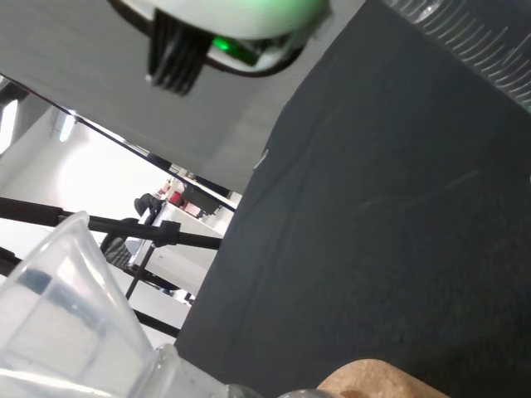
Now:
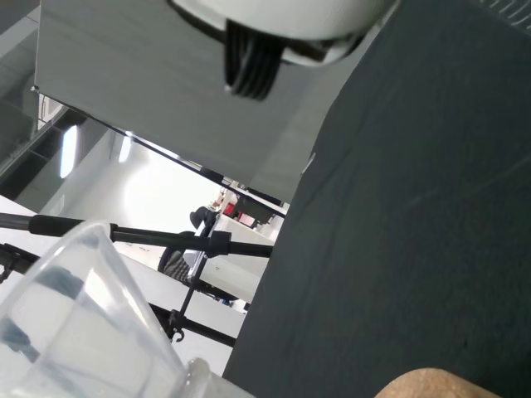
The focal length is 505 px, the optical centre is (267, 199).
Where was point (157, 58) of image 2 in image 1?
[110, 39]
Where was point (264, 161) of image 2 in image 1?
[214, 152]
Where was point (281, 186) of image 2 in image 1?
[233, 177]
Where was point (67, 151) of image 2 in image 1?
[6, 126]
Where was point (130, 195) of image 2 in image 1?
[71, 177]
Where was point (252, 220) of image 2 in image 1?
[198, 210]
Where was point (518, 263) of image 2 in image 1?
[450, 270]
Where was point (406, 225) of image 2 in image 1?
[354, 229]
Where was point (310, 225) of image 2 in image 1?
[261, 221]
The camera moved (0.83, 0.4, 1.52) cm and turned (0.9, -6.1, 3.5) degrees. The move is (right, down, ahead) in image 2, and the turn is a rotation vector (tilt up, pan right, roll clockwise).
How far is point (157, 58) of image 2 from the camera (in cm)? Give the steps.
Match in image 1: (110, 39)
Lens distortion: small
Corrected for the turn = (110, 39) rotated by (-0.9, 6.1, -3.5) degrees = (159, 60)
Shift in x = 159 - 157 = 2 px, too small to triangulate
Depth ~ 173.3 cm
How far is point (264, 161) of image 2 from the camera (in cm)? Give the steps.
Match in image 1: (214, 152)
Lens distortion: small
Corrected for the turn = (214, 152) rotated by (-0.9, 6.1, -3.5) degrees = (265, 162)
Shift in x = 265 - 264 = 1 px, too small to triangulate
Depth ~ 207.3 cm
